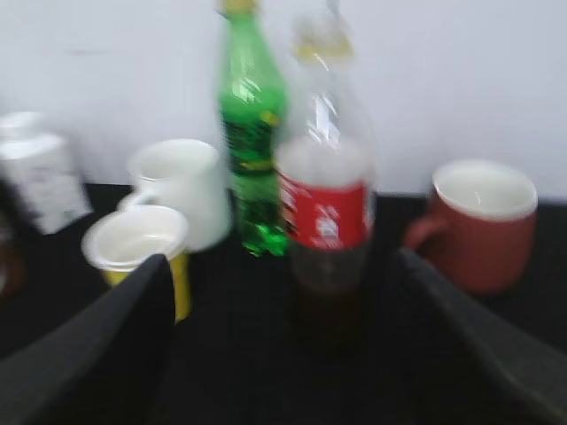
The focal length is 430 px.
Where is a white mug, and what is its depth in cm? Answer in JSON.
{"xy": [193, 176], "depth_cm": 43.8}
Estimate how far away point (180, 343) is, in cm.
40.0
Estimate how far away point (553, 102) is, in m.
0.482
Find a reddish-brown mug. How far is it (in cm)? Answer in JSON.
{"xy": [475, 232], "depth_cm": 37.4}
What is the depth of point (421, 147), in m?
0.534
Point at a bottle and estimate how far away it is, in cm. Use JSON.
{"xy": [252, 99], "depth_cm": 36.5}
